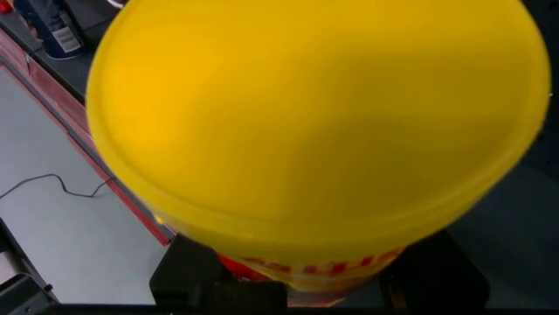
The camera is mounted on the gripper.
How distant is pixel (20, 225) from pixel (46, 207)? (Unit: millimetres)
114 mm.
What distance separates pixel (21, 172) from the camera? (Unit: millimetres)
1415 mm.
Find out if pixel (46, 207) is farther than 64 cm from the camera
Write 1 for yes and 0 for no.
1
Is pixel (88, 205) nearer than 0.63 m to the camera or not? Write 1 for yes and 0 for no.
0
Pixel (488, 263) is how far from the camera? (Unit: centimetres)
27.0 cm.
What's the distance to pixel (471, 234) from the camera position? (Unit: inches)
11.3 in.
